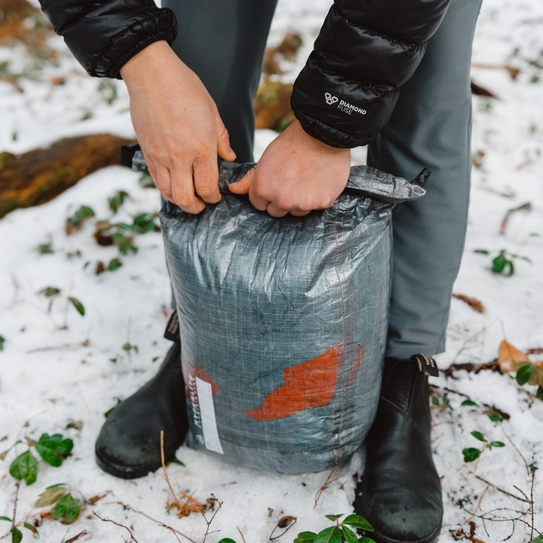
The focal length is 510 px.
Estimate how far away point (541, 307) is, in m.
0.933
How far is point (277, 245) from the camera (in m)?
0.589
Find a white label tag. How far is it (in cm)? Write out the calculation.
Pixel: (208, 416)
Edge pixels: (199, 377), (215, 452)
Apparent size = √((215 - 199)² + (452 - 377)²) = 77 px
Real size ≈ 9.8 cm
Depth = focal length · real size / apparent size = 510 · 9.8 / 77 = 64.9 cm
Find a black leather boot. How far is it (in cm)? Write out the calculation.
Pixel: (145, 424)
Edge pixels: (114, 474), (180, 345)
Apparent size = √((180 - 114)² + (474 - 345)²) = 145 px
Real size ≈ 20.0 cm
Depth = focal length · real size / apparent size = 510 · 20.0 / 145 = 70.3 cm
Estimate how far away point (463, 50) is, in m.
0.584
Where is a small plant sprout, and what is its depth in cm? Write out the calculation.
Pixel: (475, 452)
Edge pixels: (463, 455), (501, 441)
Apparent size = √((501 - 463)² + (455 - 441)²) = 40 px
Real size ≈ 5.1 cm
Depth = focal length · real size / apparent size = 510 · 5.1 / 40 = 65.0 cm
